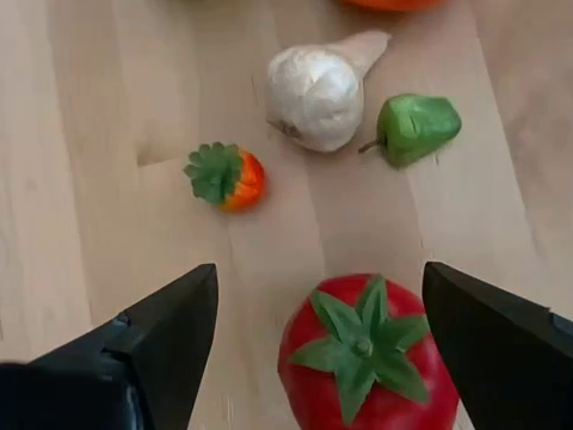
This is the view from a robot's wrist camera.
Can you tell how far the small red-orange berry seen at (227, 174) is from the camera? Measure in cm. Approximately 17.7 cm.
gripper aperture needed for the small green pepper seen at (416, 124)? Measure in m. Approximately 0.031 m.
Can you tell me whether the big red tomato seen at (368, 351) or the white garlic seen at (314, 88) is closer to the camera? The big red tomato.
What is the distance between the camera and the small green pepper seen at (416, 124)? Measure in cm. Approximately 16.1 cm.
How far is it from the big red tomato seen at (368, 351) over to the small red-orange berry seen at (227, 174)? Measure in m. Approximately 0.097 m.
